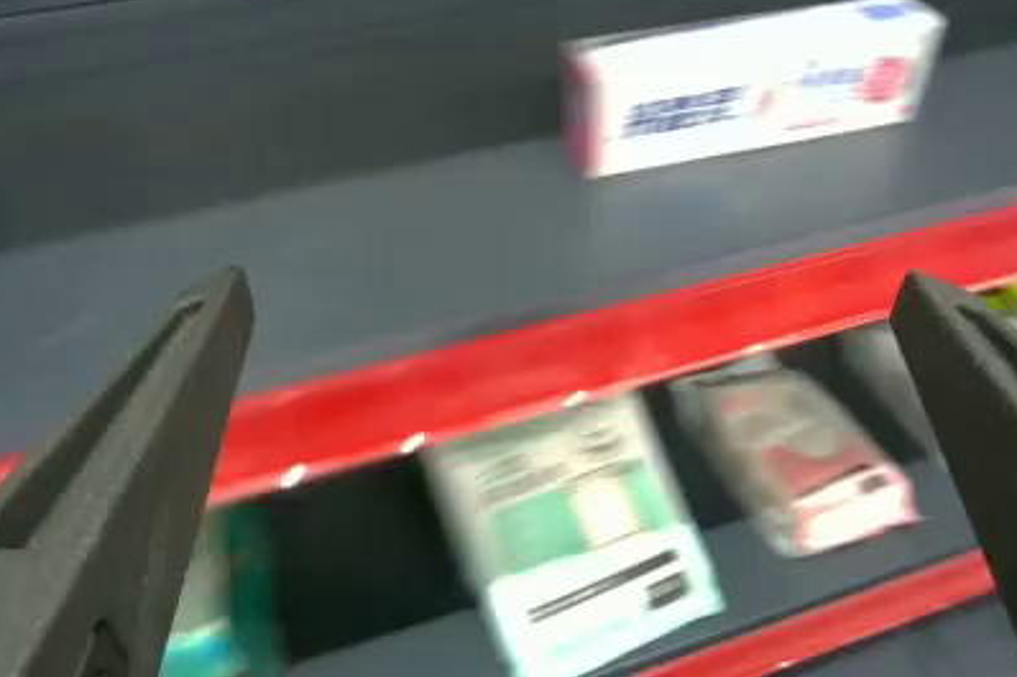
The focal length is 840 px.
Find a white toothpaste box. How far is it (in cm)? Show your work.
Position in the image: (798, 75)
Edge pixels: (747, 15), (766, 144)
Size in the image = √((766 - 747)² + (144 - 15)²) = 130 px
Actual size ≈ 6.5 cm
Depth = focal length · actual size / size in the image = 840 · 6.5 / 130 = 42.0 cm
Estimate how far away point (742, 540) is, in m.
0.756
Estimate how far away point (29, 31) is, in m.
0.497
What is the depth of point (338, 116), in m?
0.504
